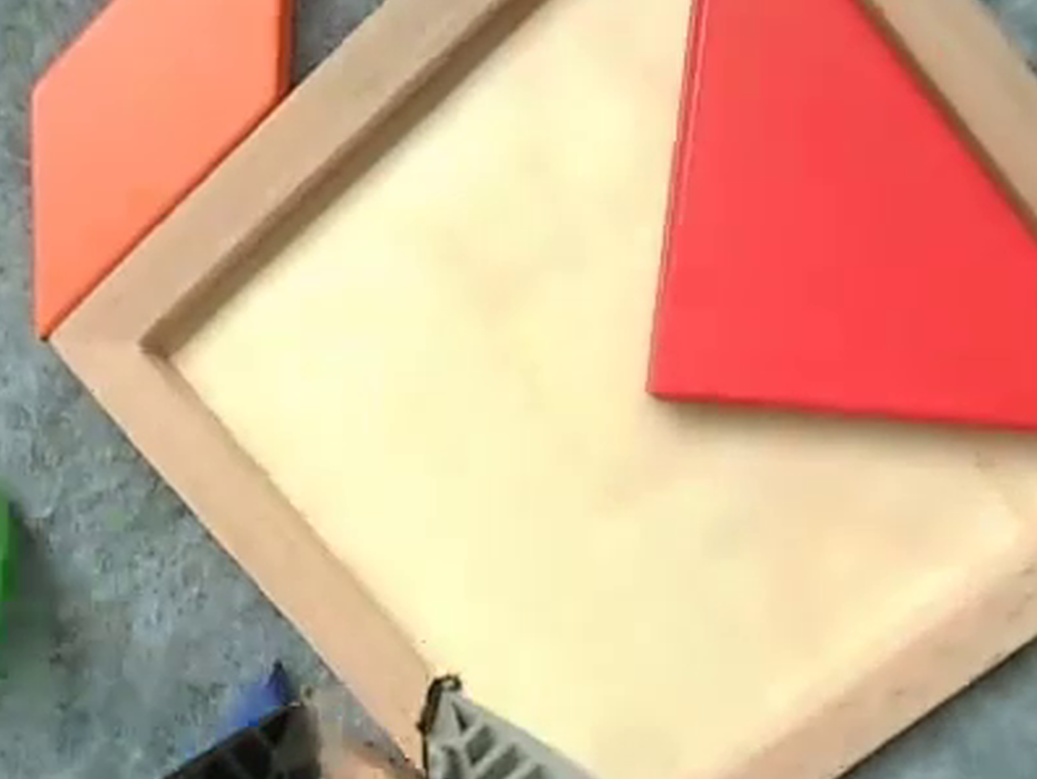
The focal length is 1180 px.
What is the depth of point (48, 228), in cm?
16.9
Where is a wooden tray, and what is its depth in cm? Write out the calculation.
Position in the image: (374, 343)
Endpoints: (385, 9), (937, 705)
Apparent size = √((937 - 385)² + (705 - 9)²) = 888 px
Real size ≈ 12.3 cm
Depth = focal length × real size / apparent size = 1180 × 12.3 / 888 = 16.3 cm
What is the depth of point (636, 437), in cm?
17.1
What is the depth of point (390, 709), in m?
0.177
